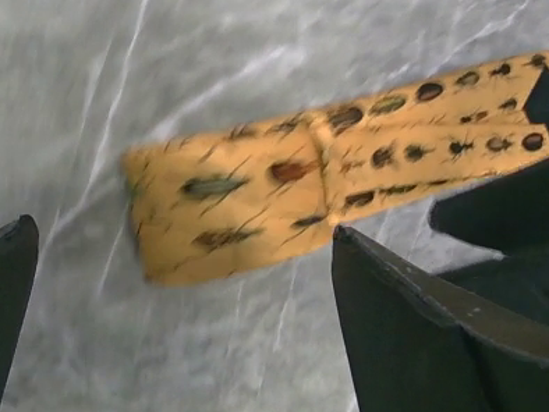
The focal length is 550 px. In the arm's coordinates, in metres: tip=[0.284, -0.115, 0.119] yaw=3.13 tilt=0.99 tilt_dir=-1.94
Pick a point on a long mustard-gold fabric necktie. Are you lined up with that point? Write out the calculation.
Long mustard-gold fabric necktie: at (471, 119)
Where the gripper would land if it went straight down: (80, 212)
Gap right in the image ~ 0.248 m
Gap up in the image ~ 0.056 m
Image right, in the arm's axes = (cos(yaw), sin(yaw)) = (cos(3.13), sin(3.13)) = (-1.000, 0.012)
Image up, in the arm's axes = (-sin(yaw), cos(yaw)) = (-0.012, -1.000)
Move = gap right * image right + gap up * image up = 0.248 * (-1.000, 0.012) + 0.056 * (-0.012, -1.000) = (-0.249, -0.053) m
Goal = tip + move = (0.284, -0.115) + (-0.249, -0.053) = (0.035, -0.168) m
Distance to move = sqrt((-0.249)**2 + (-0.053)**2) = 0.255 m
Lined up (within 0.02 m)? 0.255 >= 0.02, so no
